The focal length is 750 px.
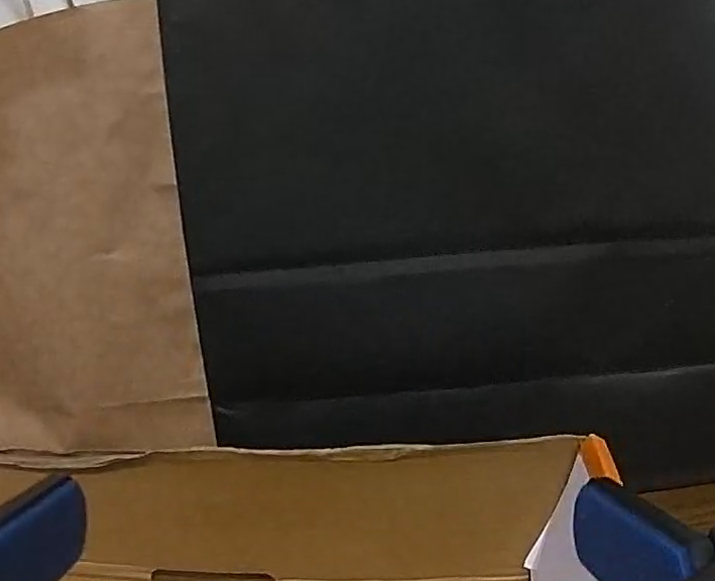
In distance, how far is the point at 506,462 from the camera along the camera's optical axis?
0.28m

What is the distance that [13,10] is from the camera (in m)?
0.41

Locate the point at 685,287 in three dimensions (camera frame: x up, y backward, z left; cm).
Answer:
(0.2, -32.1, -15.0)

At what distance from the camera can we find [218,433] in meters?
0.36

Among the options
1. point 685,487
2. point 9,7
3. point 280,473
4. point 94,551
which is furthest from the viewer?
point 9,7

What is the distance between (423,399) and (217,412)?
9.9 cm

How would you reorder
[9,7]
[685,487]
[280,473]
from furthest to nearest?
1. [9,7]
2. [685,487]
3. [280,473]

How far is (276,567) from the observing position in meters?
0.31

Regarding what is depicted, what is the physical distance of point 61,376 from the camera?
1.290 feet

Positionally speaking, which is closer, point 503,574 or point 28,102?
point 503,574

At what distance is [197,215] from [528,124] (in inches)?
5.95

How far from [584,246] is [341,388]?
0.13 meters

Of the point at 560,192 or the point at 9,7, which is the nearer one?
the point at 560,192

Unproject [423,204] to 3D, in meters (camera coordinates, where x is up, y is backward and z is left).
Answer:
(0.037, -0.323, -0.028)

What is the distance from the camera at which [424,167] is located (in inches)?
12.54

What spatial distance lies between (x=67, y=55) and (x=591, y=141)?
26.8 centimetres

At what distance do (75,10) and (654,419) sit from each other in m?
0.36

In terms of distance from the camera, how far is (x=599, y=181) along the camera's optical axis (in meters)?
0.31

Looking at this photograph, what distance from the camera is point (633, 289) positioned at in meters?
0.33

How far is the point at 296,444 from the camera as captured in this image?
35.5 cm

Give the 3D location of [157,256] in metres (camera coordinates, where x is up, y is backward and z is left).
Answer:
(0.018, -0.382, 0.104)

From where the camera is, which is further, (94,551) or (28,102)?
(28,102)

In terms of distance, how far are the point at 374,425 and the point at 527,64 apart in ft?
0.59
